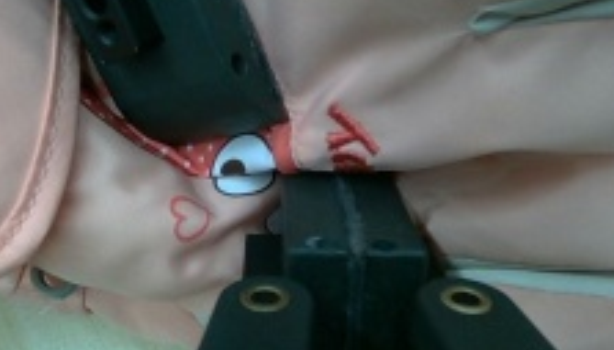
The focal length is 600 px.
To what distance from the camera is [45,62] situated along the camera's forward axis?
96 mm

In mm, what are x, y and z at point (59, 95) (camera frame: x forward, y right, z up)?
(97, -41, 13)

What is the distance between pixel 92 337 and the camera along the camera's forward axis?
4.74 inches

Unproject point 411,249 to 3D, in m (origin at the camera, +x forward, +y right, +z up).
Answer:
(0.076, 0.013, -0.009)

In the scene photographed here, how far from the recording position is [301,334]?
0.06 meters

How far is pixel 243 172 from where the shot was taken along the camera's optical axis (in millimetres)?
92

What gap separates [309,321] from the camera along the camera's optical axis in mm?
67

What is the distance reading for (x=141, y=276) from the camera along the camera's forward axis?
8.8cm

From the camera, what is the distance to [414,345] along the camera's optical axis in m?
0.07

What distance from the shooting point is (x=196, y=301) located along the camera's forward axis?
0.310ft

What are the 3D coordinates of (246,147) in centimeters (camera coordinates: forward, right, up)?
(9.1, -0.9, 0.4)

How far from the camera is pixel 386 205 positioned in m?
0.09

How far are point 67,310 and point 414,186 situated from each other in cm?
7.7

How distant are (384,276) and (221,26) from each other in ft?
0.14
